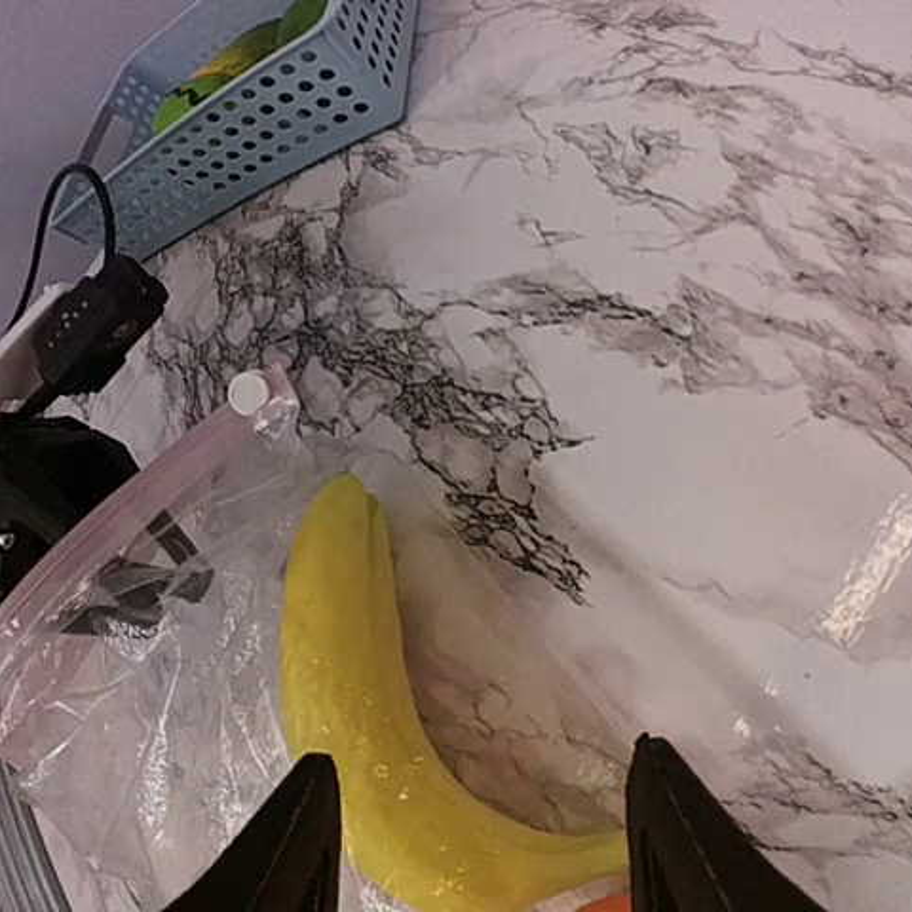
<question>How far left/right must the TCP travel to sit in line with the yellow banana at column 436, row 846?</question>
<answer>left by 1.0 centimeters</answer>
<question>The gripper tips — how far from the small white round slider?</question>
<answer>16.9 centimeters</answer>
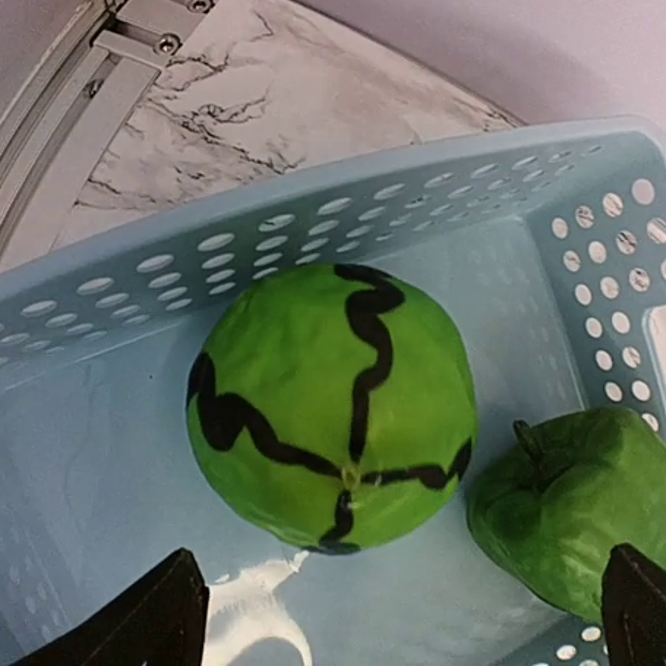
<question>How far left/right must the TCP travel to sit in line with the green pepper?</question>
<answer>right by 5.9 centimeters</answer>
